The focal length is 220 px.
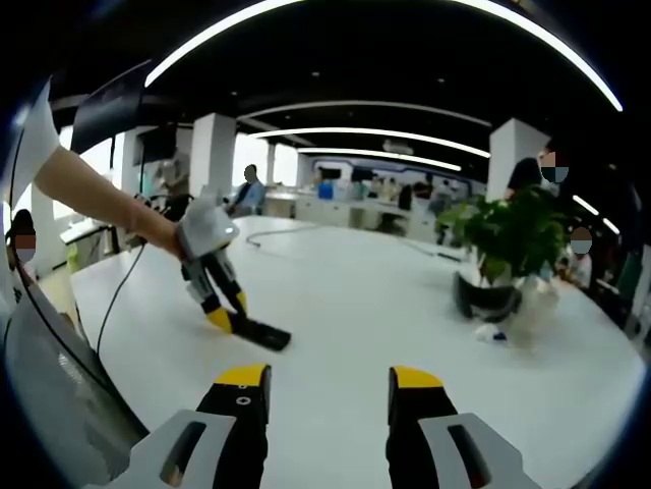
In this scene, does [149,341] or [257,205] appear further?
[257,205]

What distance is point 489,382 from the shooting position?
0.222 meters

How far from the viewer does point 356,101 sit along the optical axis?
2.629 meters

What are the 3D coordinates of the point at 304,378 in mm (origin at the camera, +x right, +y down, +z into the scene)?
(-28, 148, 247)

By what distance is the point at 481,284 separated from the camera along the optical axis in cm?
43.9

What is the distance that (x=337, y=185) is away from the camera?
332.0 centimetres

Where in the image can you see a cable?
[119, 287]

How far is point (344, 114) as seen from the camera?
334.1cm

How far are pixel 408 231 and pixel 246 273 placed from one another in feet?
7.786

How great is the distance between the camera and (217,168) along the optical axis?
314.7 centimetres

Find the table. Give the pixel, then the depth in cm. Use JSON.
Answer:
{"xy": [366, 306], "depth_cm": 42.9}

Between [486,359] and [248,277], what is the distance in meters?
0.539

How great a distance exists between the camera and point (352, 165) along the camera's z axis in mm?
4548

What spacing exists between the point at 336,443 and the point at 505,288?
455 millimetres

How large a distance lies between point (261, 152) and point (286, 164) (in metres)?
0.668

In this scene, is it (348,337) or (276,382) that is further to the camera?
(348,337)

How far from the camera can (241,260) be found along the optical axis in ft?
1.973

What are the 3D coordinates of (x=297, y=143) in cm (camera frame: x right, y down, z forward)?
(-70.0, -288.5, 458.8)

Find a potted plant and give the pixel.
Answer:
[513,235]

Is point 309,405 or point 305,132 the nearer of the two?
point 309,405
